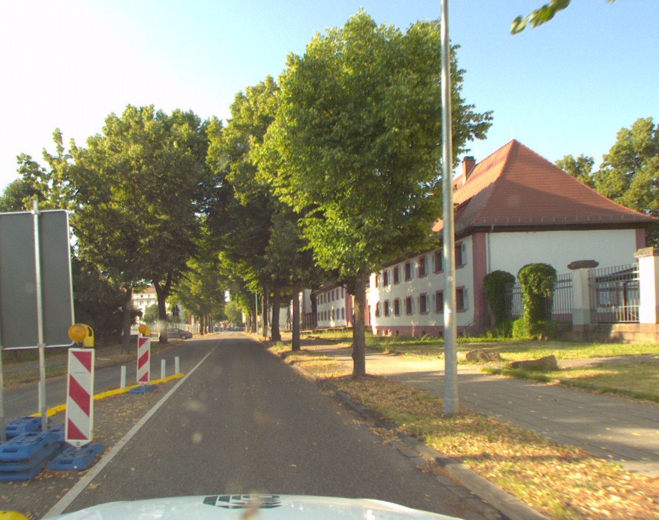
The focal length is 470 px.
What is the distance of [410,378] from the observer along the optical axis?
11.4 m

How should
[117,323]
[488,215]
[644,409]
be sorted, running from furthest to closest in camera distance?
[117,323], [488,215], [644,409]

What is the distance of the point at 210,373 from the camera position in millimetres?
14091

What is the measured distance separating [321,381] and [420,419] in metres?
5.19

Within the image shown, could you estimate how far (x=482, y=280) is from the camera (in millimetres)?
31866

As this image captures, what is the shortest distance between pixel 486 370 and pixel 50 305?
10602 millimetres

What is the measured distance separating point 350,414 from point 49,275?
206 inches

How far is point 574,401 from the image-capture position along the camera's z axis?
321 inches

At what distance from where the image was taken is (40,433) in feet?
15.3

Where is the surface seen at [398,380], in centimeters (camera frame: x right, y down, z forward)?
(151, 278, 1113)

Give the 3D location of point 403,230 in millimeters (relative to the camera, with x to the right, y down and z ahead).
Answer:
(1513, -593, 11118)

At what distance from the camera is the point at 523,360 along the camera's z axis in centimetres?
1488

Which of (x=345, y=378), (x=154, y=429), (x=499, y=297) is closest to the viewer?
(x=154, y=429)

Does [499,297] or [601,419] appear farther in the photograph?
[499,297]

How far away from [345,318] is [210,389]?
56.2m

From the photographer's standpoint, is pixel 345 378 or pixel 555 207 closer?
pixel 345 378

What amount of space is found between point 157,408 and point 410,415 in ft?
14.5

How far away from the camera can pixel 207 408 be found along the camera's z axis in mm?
8082

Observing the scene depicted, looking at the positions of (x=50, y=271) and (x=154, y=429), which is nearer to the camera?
(x=50, y=271)

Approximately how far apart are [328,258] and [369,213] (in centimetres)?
183

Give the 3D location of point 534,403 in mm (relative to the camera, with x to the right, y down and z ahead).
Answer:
(3179, 2311, 8096)

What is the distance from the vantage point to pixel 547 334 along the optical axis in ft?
83.0

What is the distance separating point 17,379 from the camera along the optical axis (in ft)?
40.3
